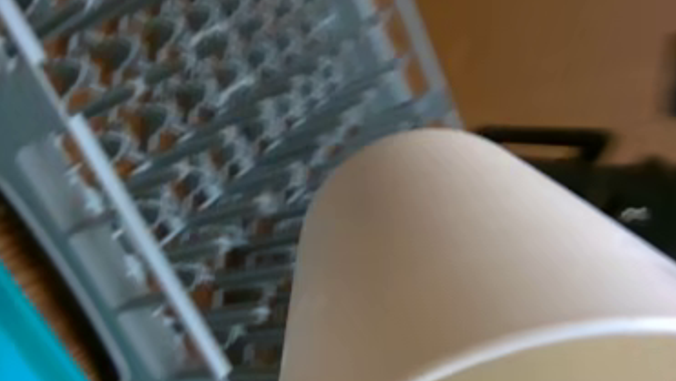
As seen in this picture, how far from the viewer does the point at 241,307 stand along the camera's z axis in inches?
18.28

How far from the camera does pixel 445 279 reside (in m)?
0.079

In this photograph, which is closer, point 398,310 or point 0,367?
point 398,310

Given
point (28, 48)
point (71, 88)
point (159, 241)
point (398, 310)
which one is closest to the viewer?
point (398, 310)

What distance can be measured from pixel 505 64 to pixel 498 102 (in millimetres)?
54

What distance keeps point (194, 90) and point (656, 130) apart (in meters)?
0.617

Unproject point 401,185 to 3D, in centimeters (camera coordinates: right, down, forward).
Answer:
(1.2, -0.1, 11.3)

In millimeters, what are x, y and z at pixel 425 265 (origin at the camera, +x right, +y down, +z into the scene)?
(12, 10, 84)

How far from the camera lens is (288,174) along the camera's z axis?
1.791ft

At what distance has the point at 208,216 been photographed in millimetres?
450

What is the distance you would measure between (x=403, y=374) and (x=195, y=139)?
0.419 meters

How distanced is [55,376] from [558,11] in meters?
0.725

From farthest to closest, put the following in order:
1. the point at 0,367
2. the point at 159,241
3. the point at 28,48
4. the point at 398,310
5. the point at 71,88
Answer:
the point at 159,241 > the point at 71,88 > the point at 0,367 > the point at 28,48 > the point at 398,310

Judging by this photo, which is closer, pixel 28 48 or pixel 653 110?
pixel 28 48

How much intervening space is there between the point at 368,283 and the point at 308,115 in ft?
1.712

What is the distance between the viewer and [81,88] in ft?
1.283

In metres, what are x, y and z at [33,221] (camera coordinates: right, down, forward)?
(-0.167, 0.017, 0.309)

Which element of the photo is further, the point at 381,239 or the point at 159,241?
the point at 159,241

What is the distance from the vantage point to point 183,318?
304 mm

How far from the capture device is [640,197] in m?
0.242

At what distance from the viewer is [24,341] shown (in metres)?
0.317

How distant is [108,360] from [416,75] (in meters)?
0.496

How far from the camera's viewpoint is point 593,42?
792mm
